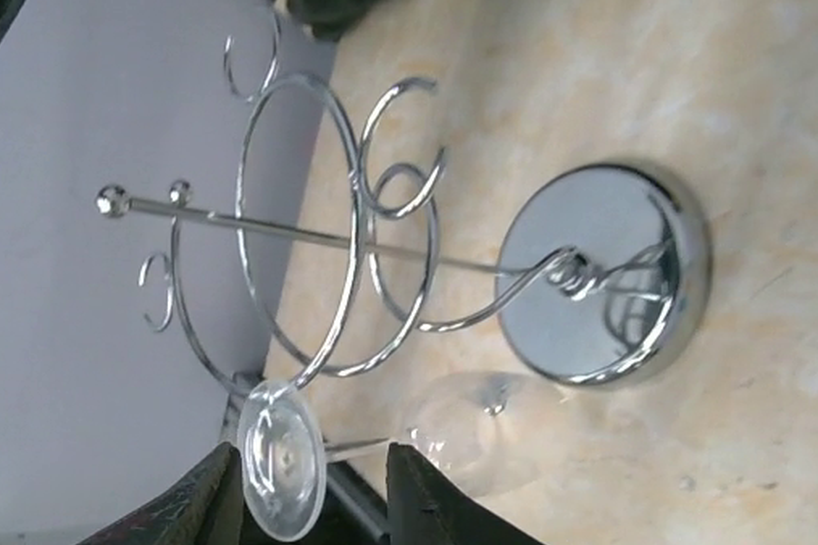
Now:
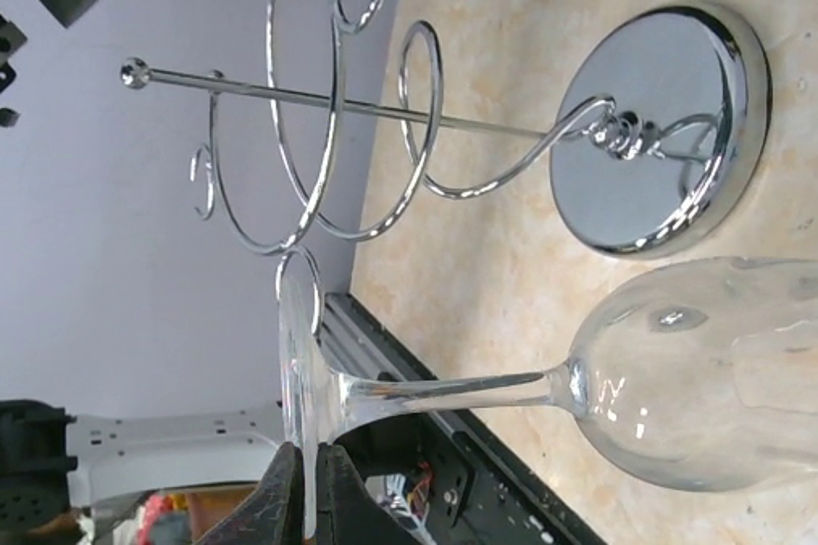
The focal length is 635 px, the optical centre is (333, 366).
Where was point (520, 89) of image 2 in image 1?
[459, 206]
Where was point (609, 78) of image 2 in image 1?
[558, 216]
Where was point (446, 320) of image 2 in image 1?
[373, 419]
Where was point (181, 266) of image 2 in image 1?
[82, 343]
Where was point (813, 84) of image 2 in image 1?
[750, 258]
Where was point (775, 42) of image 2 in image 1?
[714, 214]
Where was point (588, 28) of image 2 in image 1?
[530, 163]
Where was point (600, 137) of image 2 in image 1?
[556, 277]
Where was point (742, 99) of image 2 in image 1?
[689, 262]
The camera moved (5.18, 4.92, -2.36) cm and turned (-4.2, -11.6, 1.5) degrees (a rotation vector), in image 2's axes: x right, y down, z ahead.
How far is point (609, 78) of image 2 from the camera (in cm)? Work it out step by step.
Match in image 1: (558, 216)
Lens distortion: small
Without the rotation = (558, 216) rotated by (4.2, 11.6, -1.5) degrees = (718, 139)
Shift in x = 718 − 609 = 109 px
Pixels from centre = 718 − 333 = 385 px
Depth = (focal length × move right − pixels from centre × move ahead) ÷ shift = (635 × 5.18 − 385 × (-2.36)) ÷ 109 = (3289.3 − (-908.6)) ÷ 109 = 4197.9 ÷ 109 = 38.5 cm
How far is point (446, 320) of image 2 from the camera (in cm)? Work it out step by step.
Match in image 1: (373, 419)
Lens distortion: small
Without the rotation = (373, 419) rotated by (4.2, 11.6, -1.5) degrees = (506, 370)
Shift in x = 506 − 446 = 60 px
Pixels from centre = 506 − 333 = 173 px
Depth = (focal length × move right − pixels from centre × move ahead) ÷ shift = (635 × 5.18 − 173 × (-2.36)) ÷ 60 = (3289.3 − (-408.28)) ÷ 60 = 3697.58 ÷ 60 = 61.6 cm
